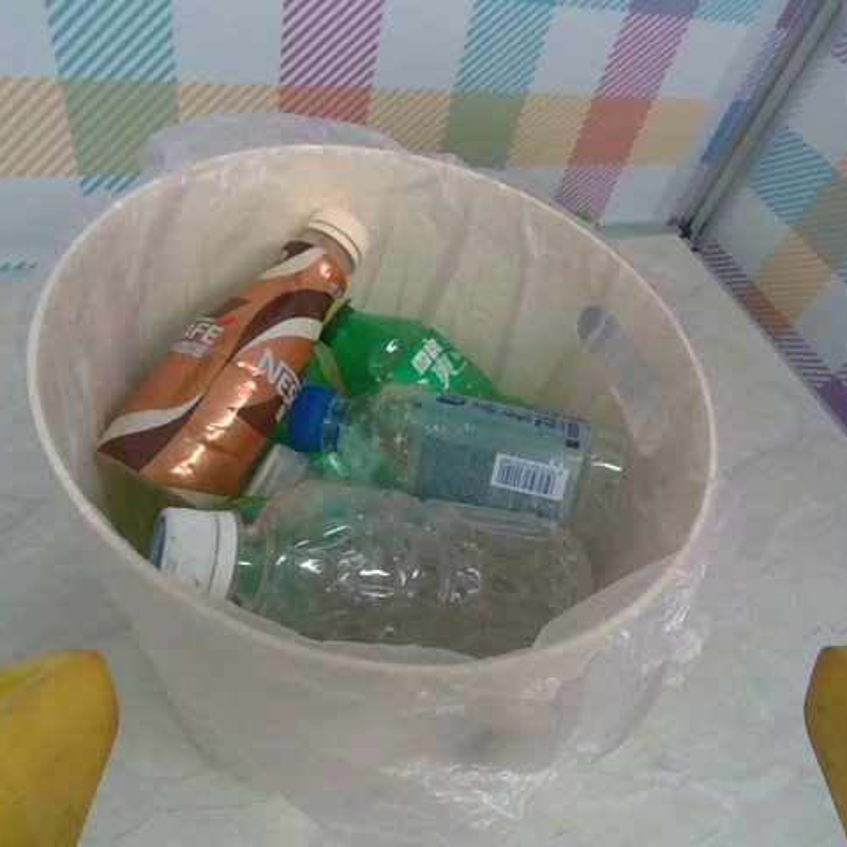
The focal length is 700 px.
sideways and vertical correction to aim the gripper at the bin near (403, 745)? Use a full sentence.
For a straight-on approach to the bin, shift the end effector 15 mm left and 97 mm down.
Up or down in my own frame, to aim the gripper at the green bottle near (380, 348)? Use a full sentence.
In the gripper's frame, the vertical direction toward the green bottle near (380, 348) is down.
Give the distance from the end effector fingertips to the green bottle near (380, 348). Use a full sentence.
Measured at the fingertips, my distance to the green bottle near (380, 348) is 300 mm.
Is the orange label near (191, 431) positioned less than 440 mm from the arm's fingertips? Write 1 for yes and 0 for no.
1
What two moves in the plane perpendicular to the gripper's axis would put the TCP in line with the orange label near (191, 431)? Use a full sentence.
In gripper coordinates, pointing the fingers straight at the orange label near (191, 431) calls for a shift of 109 mm left and 55 mm down.
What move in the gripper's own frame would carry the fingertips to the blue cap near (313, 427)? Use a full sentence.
The hand-frame displacement from the fingertips to the blue cap near (313, 427) is 68 mm left, 74 mm down and 231 mm forward.
